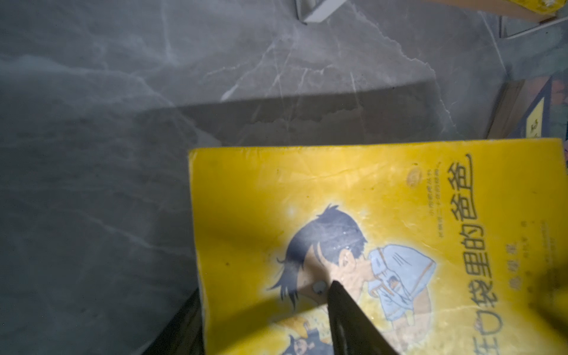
How far is the yellow book at pixel column 435, row 226 from where the fingertips are?
Options: 91 millimetres | 133 millimetres | 63 millimetres | 43 millimetres
91 millimetres
How should I move, left or right, to get my gripper in line with the cartoon boy at pixel column 324, row 252?
Options: left | right
right
gripper cam: up or down to line up with the cartoon boy at pixel column 324, row 252?
Options: up | down
up
How much reach is still needed along the approach axis to get level with the cartoon boy at pixel column 324, row 252? [mm]
6 millimetres
